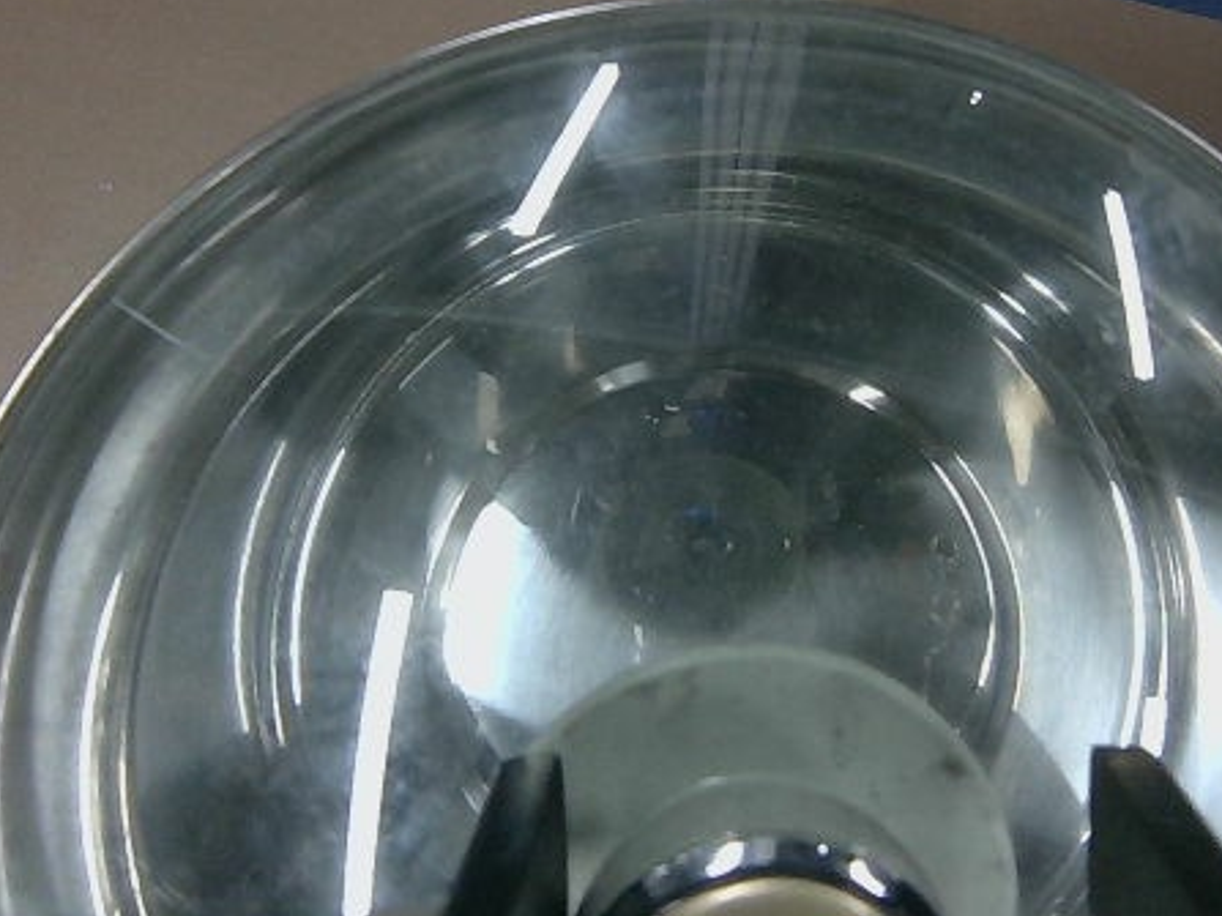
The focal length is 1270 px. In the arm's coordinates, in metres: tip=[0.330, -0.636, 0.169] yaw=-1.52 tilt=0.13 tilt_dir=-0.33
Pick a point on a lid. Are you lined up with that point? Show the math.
Lid: pixel (646, 334)
Where the gripper would land: (826, 807)
Offset right in the picture ≈ -0.023 m
Offset up in the picture ≈ 0.062 m
Picture right, in the arm's axes = (cos(yaw), sin(yaw)) = (cos(-1.52), sin(-1.52)) = (0.051, -0.999)
Picture up, in the arm's axes = (-sin(yaw), cos(yaw)) = (0.999, 0.051)
Move = offset right × picture right + offset up × picture up = -0.023 × (0.051, -0.999) + 0.062 × (0.999, 0.051) = (0.061, 0.026) m
Target = tip + move = (0.330, -0.636) + (0.061, 0.026) = (0.391, -0.610) m
Distance to move = √(0.061² + 0.026²) = 0.066 m
Lined up (within 0.02 m)? 0.066 ≥ 0.02, so no
